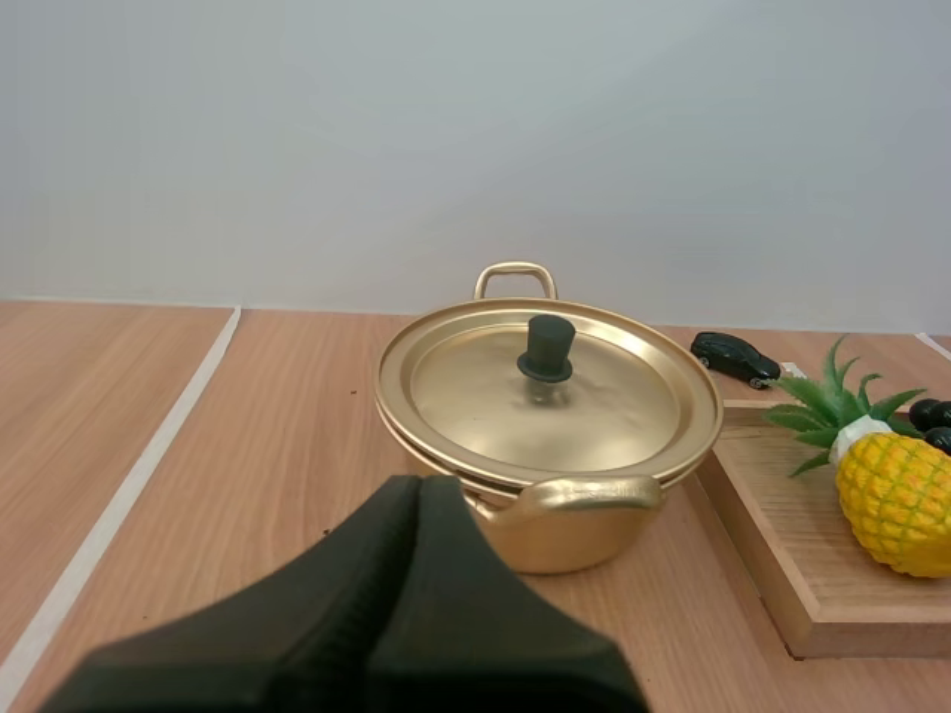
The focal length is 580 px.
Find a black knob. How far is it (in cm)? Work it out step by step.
Position in the image: (546, 363)
Opposite edges: (543, 380), (548, 315)
Apparent size = √((548 - 543)² + (380 - 315)²) = 65 px
Actual size ≈ 3.2 cm
Distance from the camera = focal length × actual size / apparent size = 580 × 3.2 / 65 = 28.6 cm
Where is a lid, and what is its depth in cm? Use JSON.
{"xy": [592, 397], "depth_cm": 27.5}
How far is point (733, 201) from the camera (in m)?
0.462
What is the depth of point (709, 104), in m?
0.422
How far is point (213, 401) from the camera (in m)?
0.372
